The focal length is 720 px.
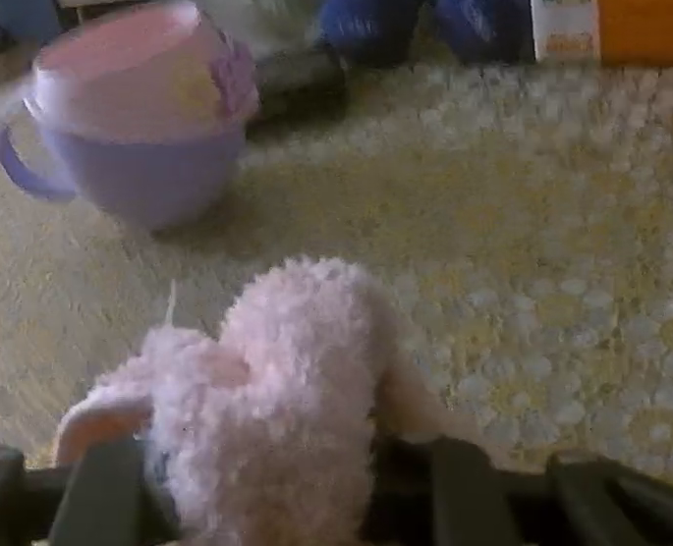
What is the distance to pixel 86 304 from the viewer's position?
1.071 feet

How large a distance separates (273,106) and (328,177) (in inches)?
3.20

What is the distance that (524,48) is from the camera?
42.8 cm

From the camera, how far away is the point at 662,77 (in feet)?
1.281

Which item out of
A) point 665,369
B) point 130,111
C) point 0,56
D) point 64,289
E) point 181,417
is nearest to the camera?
point 181,417

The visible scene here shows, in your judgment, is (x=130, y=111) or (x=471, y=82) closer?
(x=130, y=111)

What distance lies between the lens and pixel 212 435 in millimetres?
94

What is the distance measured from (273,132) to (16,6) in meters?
2.511

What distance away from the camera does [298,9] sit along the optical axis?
1.628 feet

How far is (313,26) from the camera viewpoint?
495 millimetres

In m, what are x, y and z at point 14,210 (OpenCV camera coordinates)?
(-0.198, -0.037, 0.419)

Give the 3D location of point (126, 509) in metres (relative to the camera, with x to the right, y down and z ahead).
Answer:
(-0.023, 0.027, 0.076)

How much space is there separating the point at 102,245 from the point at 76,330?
0.214ft

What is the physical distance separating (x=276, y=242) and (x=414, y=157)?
0.088m

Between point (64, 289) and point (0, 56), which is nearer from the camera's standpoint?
point (64, 289)

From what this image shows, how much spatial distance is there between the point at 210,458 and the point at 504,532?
3.9 cm

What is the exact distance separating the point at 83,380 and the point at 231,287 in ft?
0.248

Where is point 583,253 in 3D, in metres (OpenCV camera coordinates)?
(0.100, -0.007, 0.285)

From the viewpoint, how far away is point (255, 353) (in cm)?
11.3

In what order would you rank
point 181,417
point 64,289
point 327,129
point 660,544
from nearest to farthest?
point 660,544
point 181,417
point 64,289
point 327,129

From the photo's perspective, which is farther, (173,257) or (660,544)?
(173,257)

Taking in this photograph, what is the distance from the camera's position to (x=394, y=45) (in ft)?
1.502

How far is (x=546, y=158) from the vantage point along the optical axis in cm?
34.7
